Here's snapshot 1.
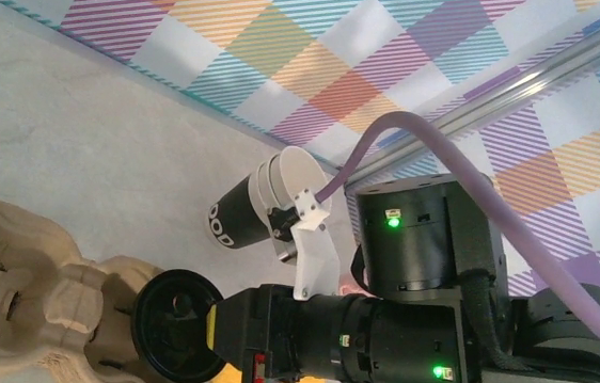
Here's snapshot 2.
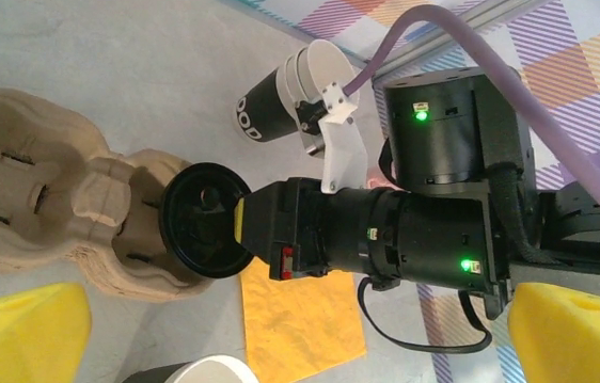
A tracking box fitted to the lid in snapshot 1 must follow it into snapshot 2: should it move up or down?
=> up
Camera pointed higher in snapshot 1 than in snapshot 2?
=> yes
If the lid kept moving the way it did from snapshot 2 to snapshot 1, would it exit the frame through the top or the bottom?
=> the bottom
